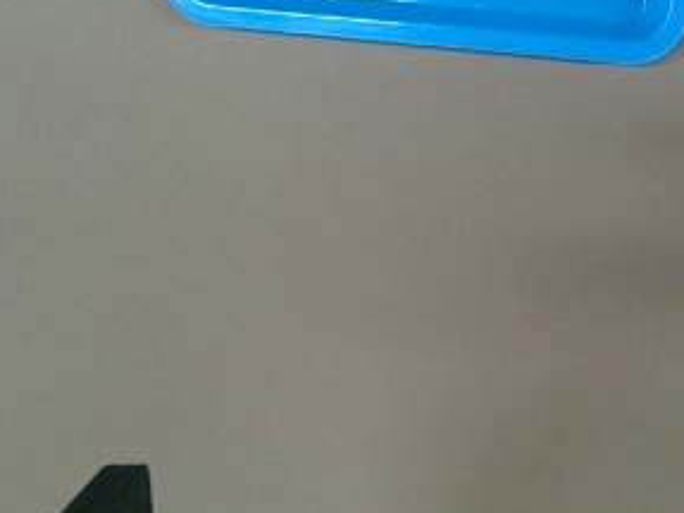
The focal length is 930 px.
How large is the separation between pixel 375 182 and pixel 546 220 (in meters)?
0.12

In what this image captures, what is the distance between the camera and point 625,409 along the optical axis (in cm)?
64.7

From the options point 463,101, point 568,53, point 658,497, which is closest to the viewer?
point 568,53

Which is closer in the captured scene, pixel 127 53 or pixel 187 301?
pixel 127 53

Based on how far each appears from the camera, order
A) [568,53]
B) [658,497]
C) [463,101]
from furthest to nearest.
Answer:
[658,497] → [463,101] → [568,53]

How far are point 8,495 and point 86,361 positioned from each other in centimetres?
12.6

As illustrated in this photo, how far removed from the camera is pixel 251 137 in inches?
24.89

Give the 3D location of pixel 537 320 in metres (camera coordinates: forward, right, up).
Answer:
(0.638, 0.137, -0.045)

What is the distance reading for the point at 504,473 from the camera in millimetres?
675

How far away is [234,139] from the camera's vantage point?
634 mm

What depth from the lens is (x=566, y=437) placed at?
660 mm

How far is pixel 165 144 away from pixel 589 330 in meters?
0.32

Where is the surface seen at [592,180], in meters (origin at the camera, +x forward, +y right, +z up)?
(0.604, 0.168, 0.051)

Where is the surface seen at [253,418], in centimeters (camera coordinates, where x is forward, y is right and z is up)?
(69.1, -6.0, -11.4)

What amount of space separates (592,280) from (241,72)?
0.28m

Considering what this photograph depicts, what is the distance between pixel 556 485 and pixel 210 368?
262 mm

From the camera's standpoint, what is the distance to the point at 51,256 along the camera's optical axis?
2.227 feet

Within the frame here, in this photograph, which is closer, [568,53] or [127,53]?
[568,53]

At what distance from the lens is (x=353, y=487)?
0.70 meters

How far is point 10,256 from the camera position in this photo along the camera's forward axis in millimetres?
684

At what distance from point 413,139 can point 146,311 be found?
22.5cm

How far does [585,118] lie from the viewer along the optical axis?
593mm

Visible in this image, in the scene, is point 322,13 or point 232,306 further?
point 232,306
